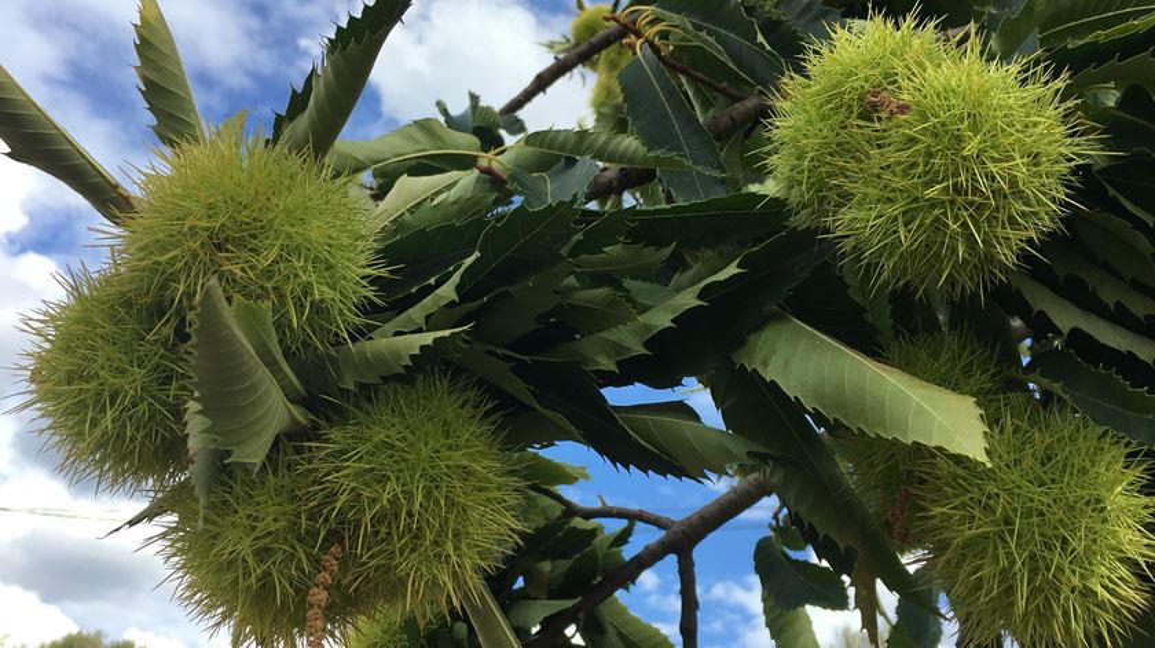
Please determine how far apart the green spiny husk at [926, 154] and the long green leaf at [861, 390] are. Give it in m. 0.063 m
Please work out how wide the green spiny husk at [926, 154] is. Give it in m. 0.079 m
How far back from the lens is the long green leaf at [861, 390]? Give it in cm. 37.4 cm
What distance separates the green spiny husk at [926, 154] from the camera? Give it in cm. 36.1 cm
